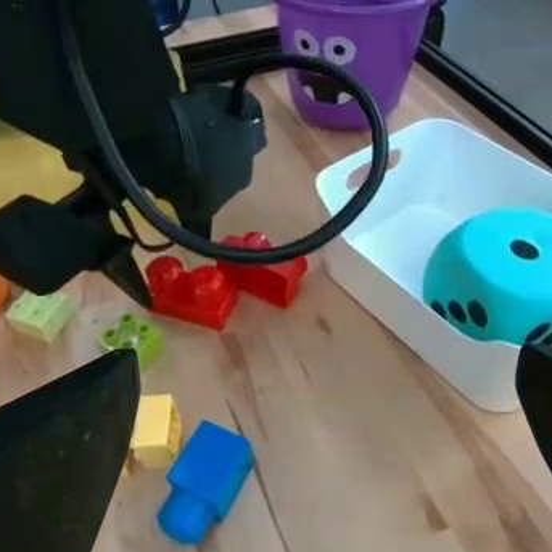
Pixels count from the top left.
Query: Which do you think is wider in real life, the small blue block at <214, 464> or the teal die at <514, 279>?
Result: teal die
Query: Someone wants to drag the small blue block at <214, 464> to the teal die. Do they drag it right or left in the picture?
Result: right
Query: So in this shot, is the small blue block at <214, 464> right or left of the white tray at <457, 177>?
Result: left
Query: From where the camera sits, is the white tray at <457, 177> farther or closer than the small blue block at <214, 464>?
Result: farther
Query: If the teal die is the reference, is the white tray at <457, 177> closer to the camera or farther away?
Result: farther
Query: Relative to the photo, should the white tray at <457, 177> be pushed down or up so it arrives at the teal die?
Result: down
